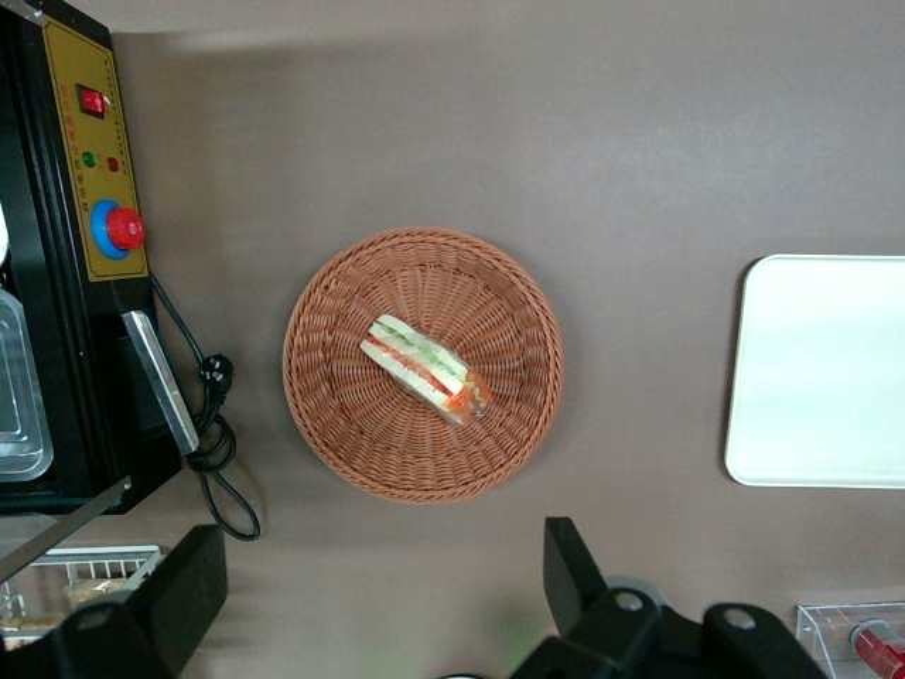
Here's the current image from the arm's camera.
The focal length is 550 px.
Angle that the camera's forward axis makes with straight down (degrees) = 10
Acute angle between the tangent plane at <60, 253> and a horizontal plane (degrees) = 46
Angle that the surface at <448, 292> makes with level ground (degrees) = 1
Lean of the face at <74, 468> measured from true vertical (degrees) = 87
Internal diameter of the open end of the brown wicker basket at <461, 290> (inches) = 11
